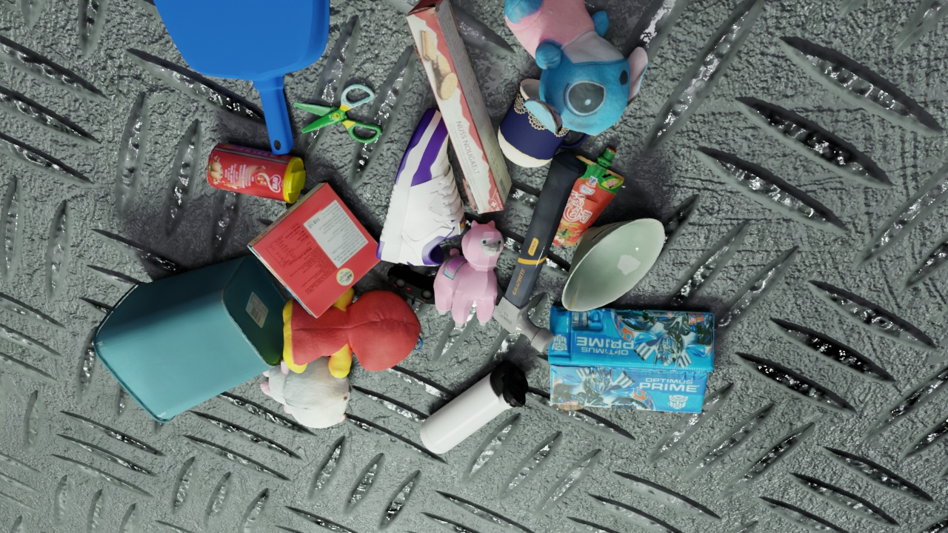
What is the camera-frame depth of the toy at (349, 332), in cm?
106.5
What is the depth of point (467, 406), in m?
1.122
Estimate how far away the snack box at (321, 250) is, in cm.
99.8
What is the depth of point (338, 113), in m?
0.925
